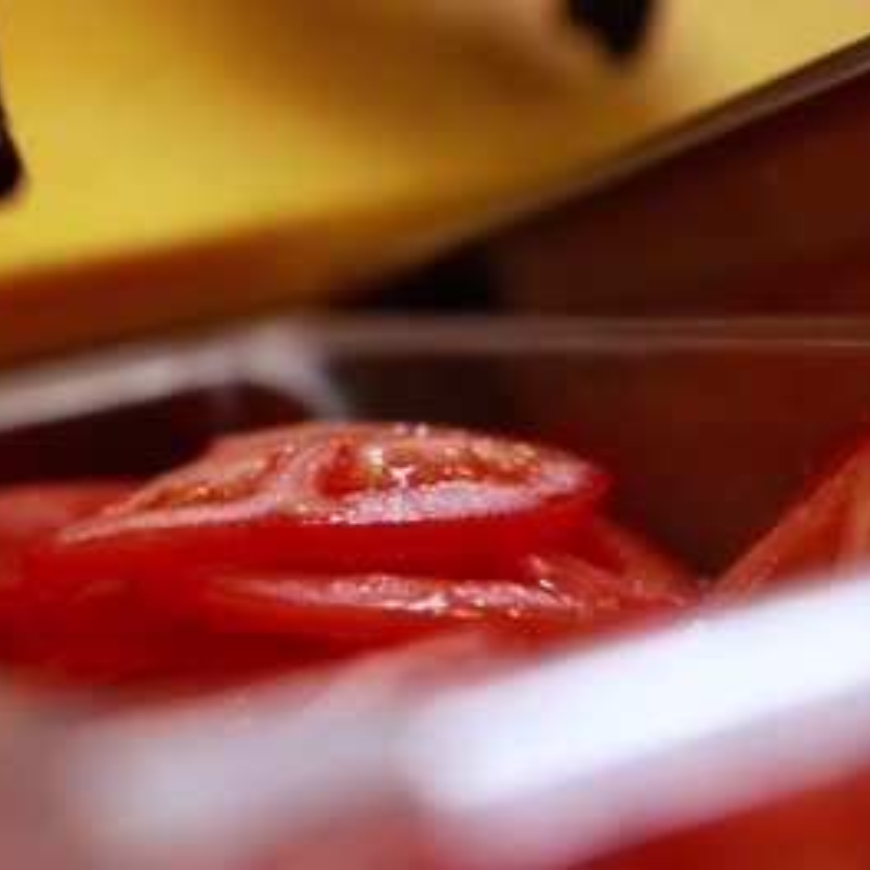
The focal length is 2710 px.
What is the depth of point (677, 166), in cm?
40.1
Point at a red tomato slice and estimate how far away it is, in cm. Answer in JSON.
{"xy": [337, 502], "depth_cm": 30.3}
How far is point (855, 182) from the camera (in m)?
0.368
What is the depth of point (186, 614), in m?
0.301
